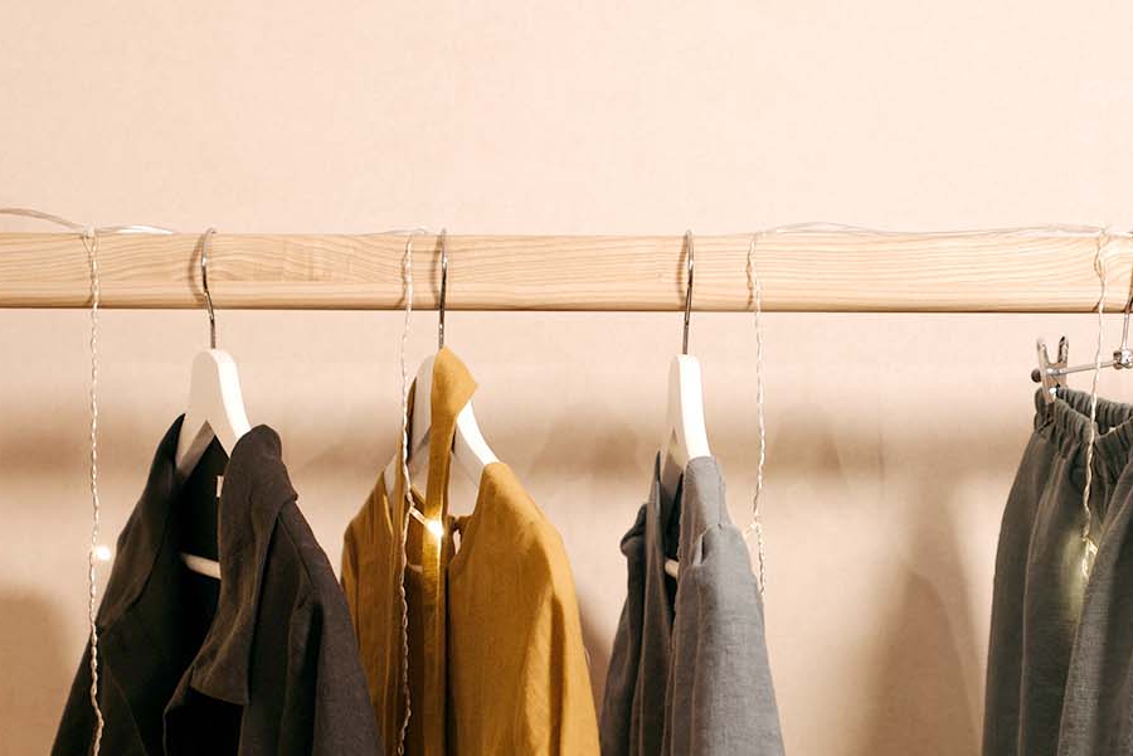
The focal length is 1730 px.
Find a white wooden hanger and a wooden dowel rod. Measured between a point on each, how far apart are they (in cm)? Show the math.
White wooden hanger: pixel (208, 403), depth ~ 93.1 cm
Wooden dowel rod: pixel (777, 270), depth ~ 93.9 cm
Offset in the image plane ~ 31.6 cm
Depth offset = 93.9 - 93.1 = 0.8 cm
Straight-line distance = sqrt(offset in the image plane**2 + depth offset**2) = sqrt(31.6**2 + 0.8**2) = 31.6 cm
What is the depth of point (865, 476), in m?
1.306
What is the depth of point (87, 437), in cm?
127.1
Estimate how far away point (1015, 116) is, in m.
1.288
